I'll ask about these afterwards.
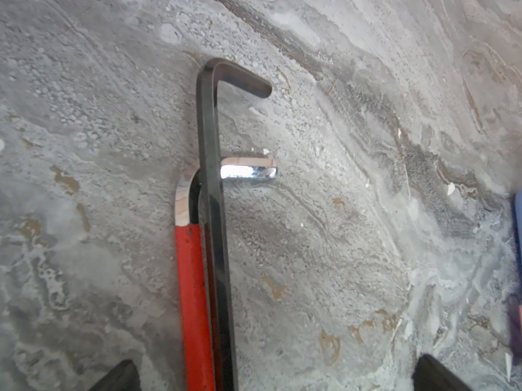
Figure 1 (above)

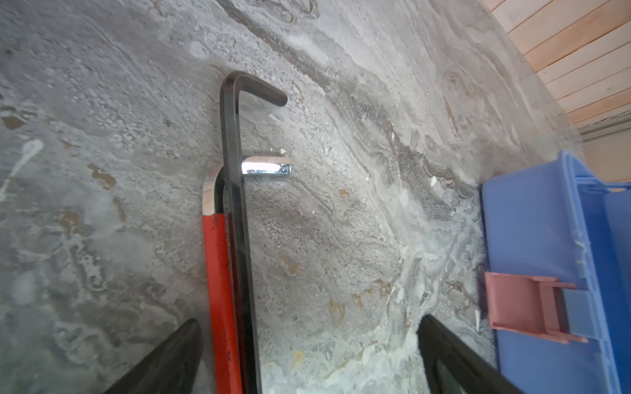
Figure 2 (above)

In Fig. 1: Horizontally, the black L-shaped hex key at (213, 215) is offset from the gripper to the left.
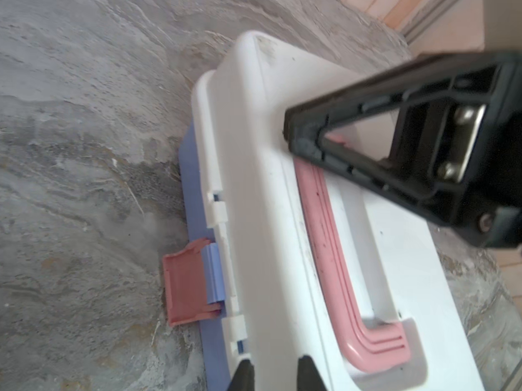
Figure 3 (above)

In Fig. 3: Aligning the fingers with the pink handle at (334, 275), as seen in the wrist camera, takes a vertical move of 2 millimeters up.
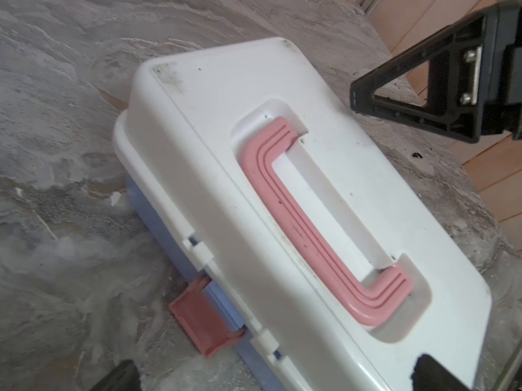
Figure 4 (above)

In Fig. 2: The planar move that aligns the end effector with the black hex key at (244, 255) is 31 millimeters to the left and 16 millimeters up.
